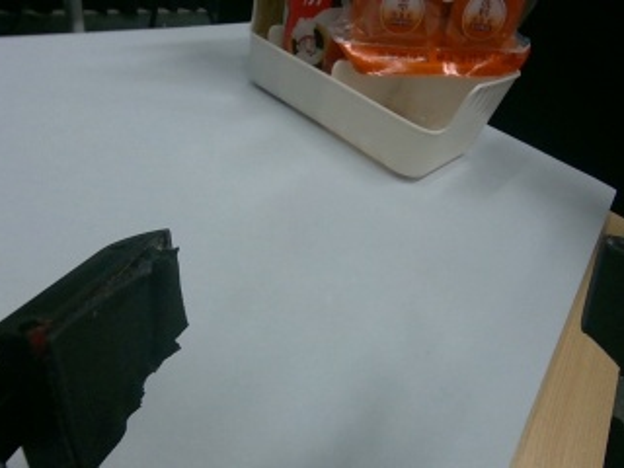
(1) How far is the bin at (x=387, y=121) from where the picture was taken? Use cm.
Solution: 34 cm
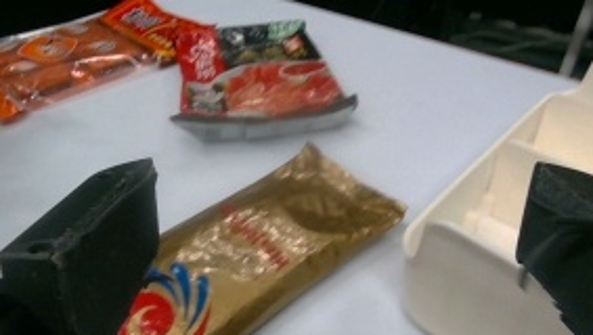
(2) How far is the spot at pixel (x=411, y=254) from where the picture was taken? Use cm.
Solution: 22 cm
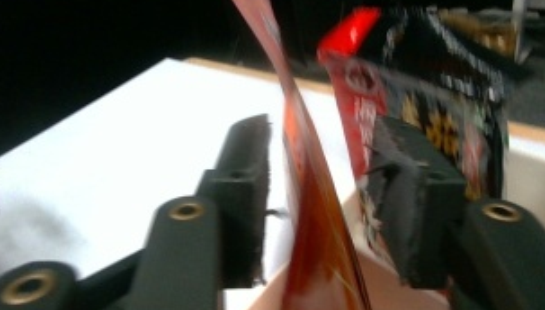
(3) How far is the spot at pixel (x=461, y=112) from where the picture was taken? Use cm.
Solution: 16 cm
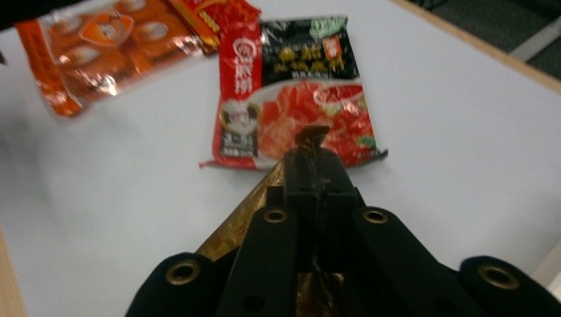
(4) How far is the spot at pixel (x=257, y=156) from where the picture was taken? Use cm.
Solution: 24 cm
